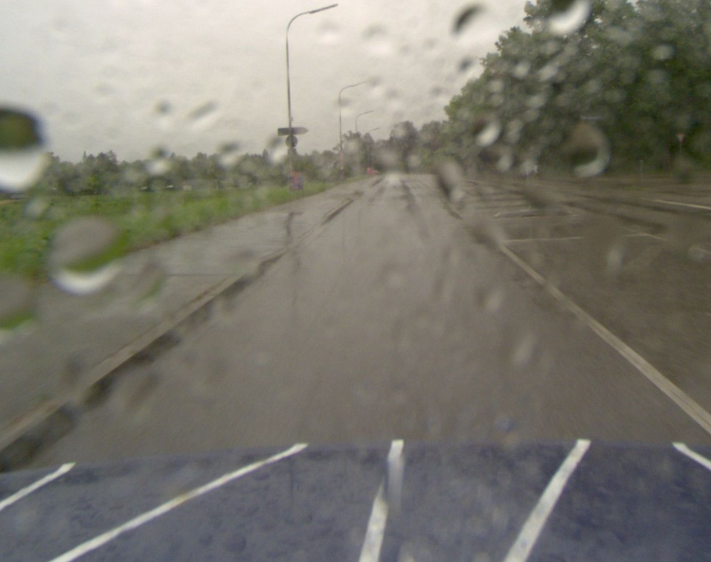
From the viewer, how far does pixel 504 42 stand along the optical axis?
159 ft

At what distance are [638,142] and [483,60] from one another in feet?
64.0

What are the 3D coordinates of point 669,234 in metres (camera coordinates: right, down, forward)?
(6.44, -0.94, 10.82)

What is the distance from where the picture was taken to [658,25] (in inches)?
1349

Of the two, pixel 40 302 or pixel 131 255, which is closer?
pixel 40 302

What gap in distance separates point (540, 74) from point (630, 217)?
142ft

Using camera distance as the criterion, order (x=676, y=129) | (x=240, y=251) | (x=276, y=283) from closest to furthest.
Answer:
(x=276, y=283), (x=240, y=251), (x=676, y=129)

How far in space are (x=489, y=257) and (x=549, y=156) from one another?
5307 centimetres

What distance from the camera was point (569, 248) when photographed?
9719mm

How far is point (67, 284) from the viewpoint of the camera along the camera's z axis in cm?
792

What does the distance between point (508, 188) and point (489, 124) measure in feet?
112

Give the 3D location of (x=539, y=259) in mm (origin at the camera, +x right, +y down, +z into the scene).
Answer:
(3010, -356, 8845)

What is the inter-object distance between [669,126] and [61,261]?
136ft

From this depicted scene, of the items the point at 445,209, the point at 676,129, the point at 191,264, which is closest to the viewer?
the point at 191,264

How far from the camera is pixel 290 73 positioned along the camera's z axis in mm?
24147

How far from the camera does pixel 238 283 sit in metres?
7.77

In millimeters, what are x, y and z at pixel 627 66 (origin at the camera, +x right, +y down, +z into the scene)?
(19447, -15036, 35603)

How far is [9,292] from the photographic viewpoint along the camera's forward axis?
6.92m

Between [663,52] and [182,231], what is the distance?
35934mm

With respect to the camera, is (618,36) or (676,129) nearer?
(618,36)

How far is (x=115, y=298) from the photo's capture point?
7144 mm

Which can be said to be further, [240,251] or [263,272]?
[240,251]

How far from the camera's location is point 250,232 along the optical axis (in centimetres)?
1344
